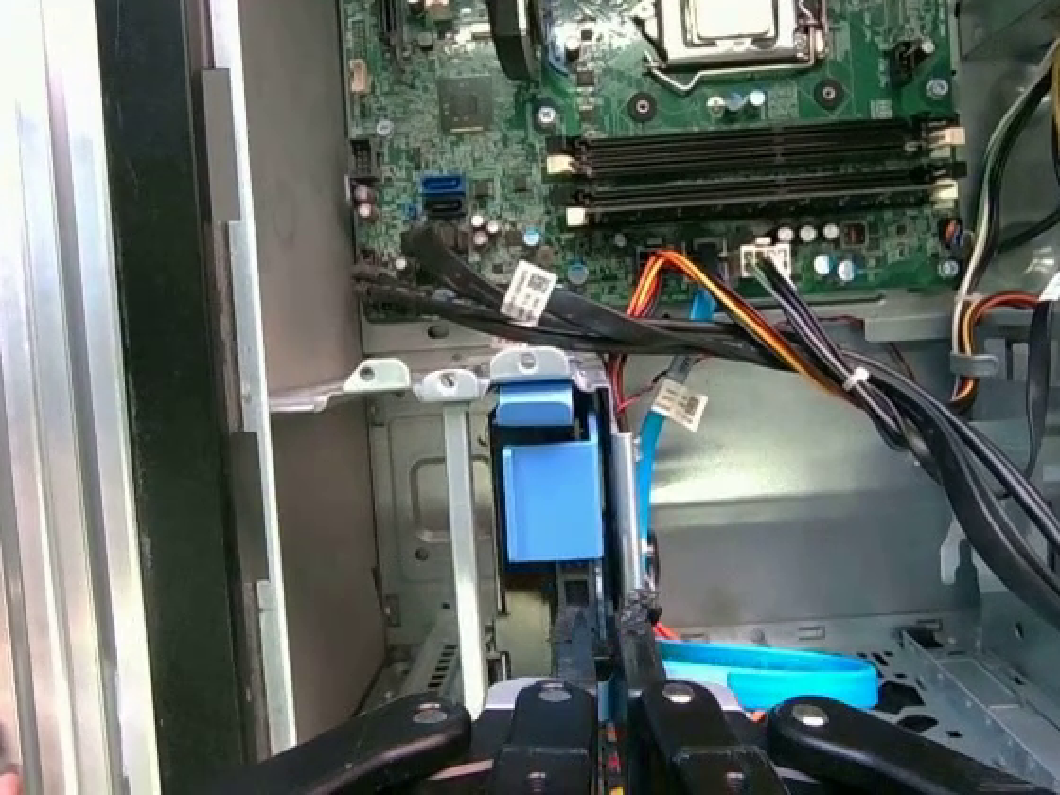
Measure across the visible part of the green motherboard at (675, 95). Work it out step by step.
Actual size: about 24.5 cm
Edges: (349, 95), (951, 95)
Size in pixels = 951 - 349 = 602 px
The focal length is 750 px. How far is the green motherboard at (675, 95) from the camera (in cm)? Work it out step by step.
Distance = focal length * actual size / size in pixels = 750 * 24.5 / 602 = 30.5 cm
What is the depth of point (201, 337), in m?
0.151
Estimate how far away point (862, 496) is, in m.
0.325
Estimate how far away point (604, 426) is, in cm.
18.1
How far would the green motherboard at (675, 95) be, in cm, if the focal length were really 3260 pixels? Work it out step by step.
Distance = focal length * actual size / size in pixels = 3260 * 24.5 / 602 = 132.7 cm
